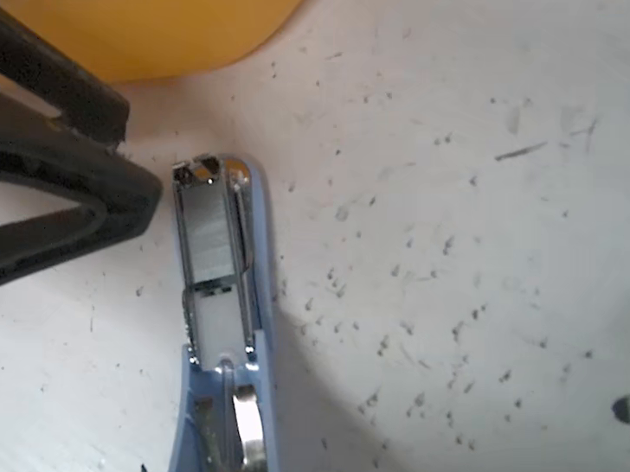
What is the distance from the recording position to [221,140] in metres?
0.181

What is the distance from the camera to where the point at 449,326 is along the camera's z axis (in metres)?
0.157

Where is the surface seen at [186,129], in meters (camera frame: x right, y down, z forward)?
(-0.042, -0.031, 0.184)

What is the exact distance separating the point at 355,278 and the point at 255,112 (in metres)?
0.057

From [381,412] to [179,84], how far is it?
0.370 feet

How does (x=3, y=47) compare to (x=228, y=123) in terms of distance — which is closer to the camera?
(x=3, y=47)

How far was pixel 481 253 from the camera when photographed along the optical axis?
0.528 feet

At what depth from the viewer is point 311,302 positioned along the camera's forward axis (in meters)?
0.164

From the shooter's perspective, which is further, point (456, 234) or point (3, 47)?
point (456, 234)

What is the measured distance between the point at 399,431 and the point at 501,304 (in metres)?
0.038

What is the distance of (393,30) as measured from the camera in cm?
18.1

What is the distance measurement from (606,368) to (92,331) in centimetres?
13.5

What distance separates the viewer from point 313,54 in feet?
0.602

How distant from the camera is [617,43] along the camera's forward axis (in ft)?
0.560

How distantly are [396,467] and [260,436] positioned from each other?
0.035 meters

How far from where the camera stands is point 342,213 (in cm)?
16.9

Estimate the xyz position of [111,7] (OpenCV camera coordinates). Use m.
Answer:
(-0.050, -0.052, 0.139)

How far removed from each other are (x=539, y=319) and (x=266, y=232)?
71 millimetres

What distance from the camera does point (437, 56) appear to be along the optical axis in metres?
0.177

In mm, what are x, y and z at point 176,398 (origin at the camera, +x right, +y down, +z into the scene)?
(-40, 44, 162)

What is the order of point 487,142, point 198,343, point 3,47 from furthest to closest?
point 487,142 > point 198,343 > point 3,47

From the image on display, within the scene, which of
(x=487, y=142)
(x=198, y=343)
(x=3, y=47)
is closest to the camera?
(x=3, y=47)

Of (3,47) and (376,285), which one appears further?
(376,285)
